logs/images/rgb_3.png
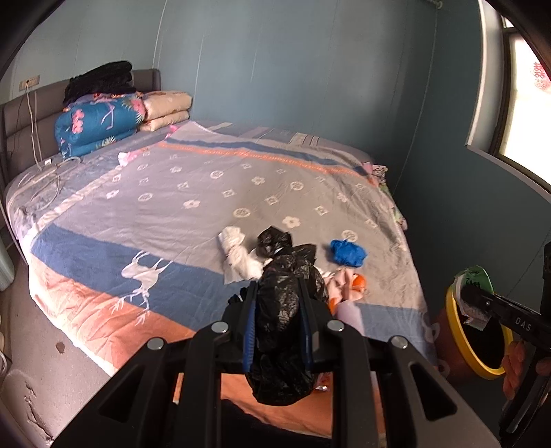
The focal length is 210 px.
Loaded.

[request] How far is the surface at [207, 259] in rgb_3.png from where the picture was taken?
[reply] 40.6 cm
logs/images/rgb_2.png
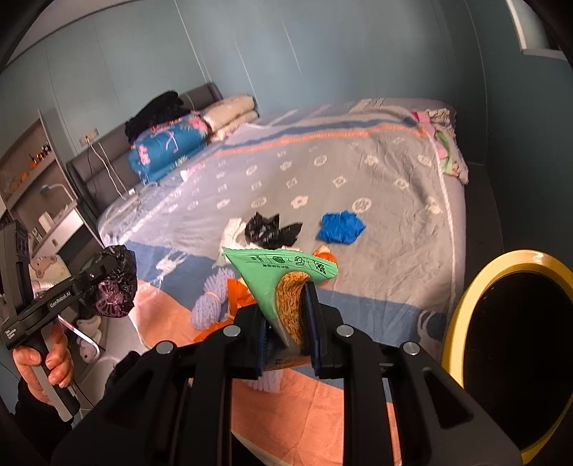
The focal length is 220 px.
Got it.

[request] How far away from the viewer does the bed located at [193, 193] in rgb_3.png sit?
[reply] 60.0 cm
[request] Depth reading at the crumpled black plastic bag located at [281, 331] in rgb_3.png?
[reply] 9.7 cm
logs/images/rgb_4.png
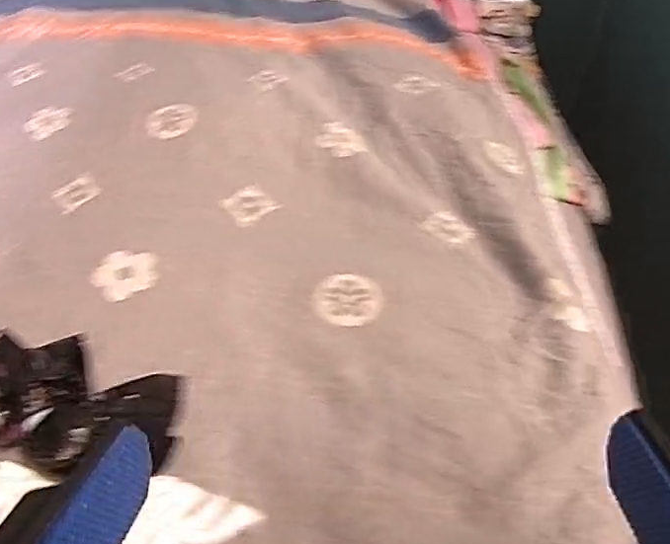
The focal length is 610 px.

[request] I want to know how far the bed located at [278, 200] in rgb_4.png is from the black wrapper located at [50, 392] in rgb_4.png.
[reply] 24.9 cm
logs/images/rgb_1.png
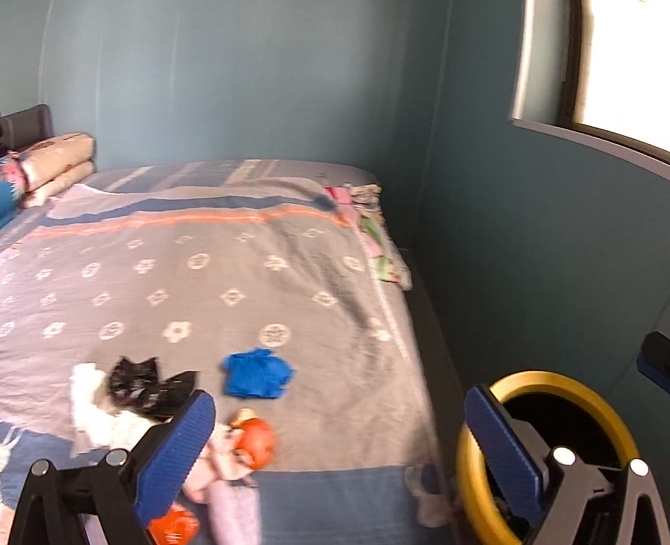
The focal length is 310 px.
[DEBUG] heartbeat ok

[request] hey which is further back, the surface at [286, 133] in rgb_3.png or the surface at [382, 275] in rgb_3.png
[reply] the surface at [286, 133] in rgb_3.png
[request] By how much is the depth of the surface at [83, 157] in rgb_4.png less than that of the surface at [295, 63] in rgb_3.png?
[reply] 81.8 cm
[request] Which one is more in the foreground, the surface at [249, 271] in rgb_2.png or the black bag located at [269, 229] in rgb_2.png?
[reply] the surface at [249, 271] in rgb_2.png
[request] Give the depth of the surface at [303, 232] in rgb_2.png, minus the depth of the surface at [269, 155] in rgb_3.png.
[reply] -42.6 cm
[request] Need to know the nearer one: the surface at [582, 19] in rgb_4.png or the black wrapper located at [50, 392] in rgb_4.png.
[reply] the black wrapper located at [50, 392] in rgb_4.png
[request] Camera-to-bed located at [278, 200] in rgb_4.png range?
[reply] 48.9 cm
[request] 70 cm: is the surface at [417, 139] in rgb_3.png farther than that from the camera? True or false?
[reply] true
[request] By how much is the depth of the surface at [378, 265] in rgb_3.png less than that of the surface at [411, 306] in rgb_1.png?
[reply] 90.6 cm
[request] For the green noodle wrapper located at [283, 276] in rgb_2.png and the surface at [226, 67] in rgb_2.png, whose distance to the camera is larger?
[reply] the surface at [226, 67] in rgb_2.png
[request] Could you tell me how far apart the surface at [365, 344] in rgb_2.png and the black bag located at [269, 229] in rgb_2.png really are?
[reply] 38.5 cm
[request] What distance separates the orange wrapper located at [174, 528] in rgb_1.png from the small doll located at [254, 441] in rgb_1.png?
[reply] 12.1 cm
